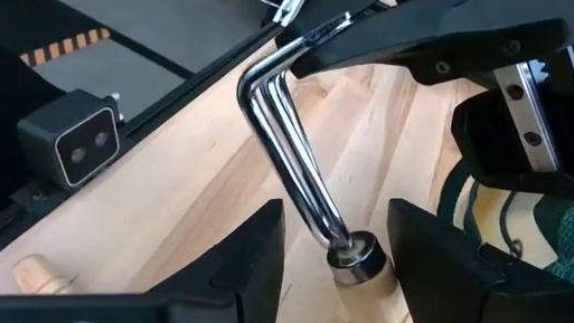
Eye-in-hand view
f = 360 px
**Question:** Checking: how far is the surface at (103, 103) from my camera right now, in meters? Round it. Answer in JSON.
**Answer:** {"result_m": 0.24}

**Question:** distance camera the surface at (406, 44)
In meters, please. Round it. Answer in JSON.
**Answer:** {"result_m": 0.09}

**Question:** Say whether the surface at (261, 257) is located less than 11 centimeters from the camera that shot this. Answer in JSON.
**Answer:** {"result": true}

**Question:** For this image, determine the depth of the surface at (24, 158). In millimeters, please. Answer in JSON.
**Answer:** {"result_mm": 247}

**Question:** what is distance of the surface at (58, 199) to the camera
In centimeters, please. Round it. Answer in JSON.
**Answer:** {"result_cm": 24}

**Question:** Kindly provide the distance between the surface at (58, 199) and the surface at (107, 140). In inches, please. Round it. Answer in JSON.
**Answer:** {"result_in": 2}

